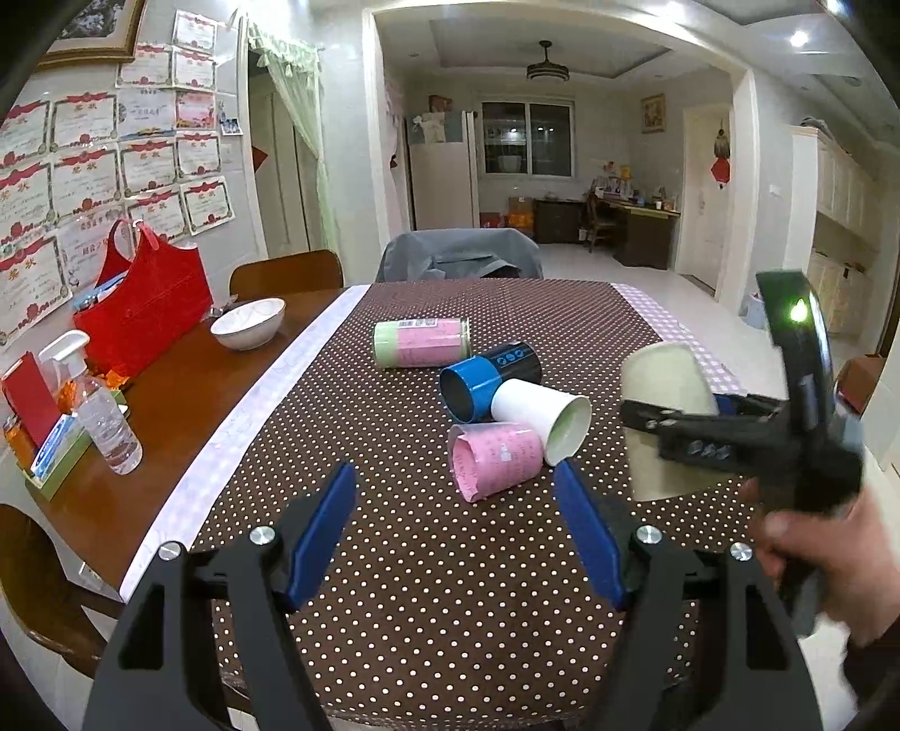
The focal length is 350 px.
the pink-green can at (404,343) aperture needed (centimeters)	6.5
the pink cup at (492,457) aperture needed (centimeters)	5.9
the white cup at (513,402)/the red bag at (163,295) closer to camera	white cup
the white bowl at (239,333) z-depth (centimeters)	54.9
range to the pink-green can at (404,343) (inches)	18.0
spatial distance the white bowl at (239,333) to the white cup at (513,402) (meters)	0.510
